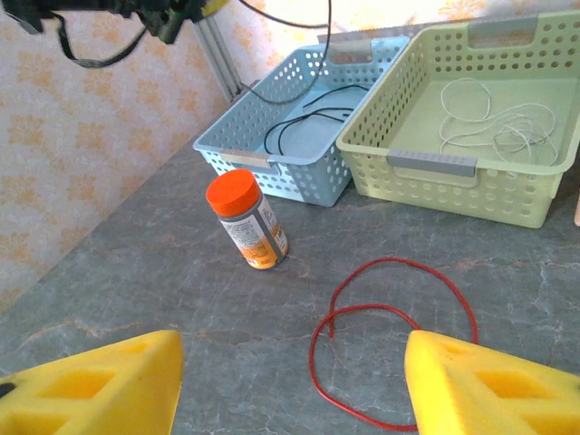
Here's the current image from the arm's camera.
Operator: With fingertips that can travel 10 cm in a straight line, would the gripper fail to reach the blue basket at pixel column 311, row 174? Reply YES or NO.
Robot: YES.
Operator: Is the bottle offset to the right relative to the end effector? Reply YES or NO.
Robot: NO.
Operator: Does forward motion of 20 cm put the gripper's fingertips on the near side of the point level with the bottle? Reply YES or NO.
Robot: YES.
